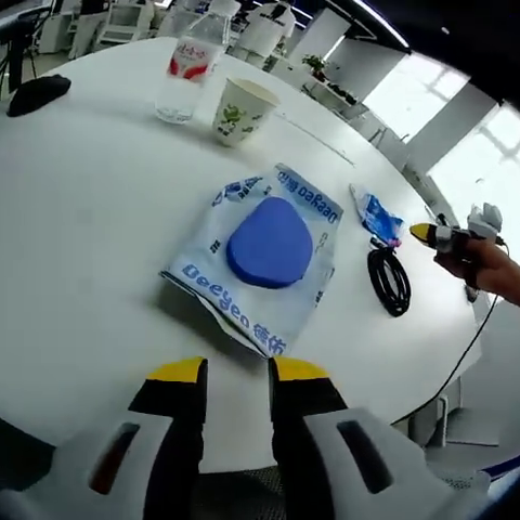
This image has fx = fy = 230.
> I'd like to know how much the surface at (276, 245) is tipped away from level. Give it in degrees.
roughly 1 deg
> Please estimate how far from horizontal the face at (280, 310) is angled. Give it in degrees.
roughly 8 deg
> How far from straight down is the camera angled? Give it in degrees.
roughly 43 deg
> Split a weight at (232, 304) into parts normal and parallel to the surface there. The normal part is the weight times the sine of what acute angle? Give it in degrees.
roughly 57 deg
